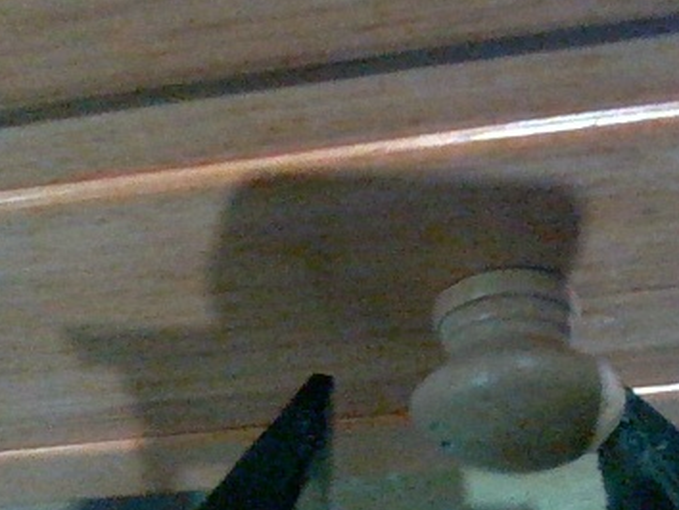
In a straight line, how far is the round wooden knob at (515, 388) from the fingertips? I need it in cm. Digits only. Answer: 2.4
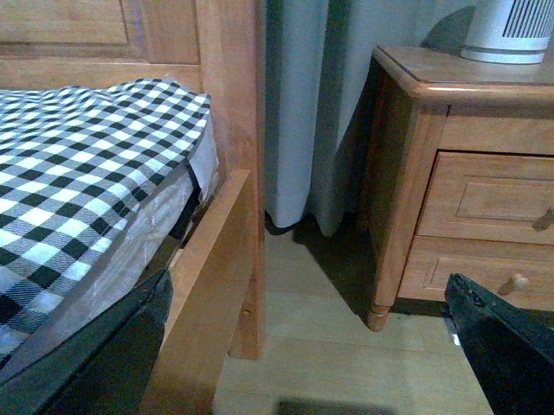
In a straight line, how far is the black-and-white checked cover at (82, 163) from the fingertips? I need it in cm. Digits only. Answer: 19.9
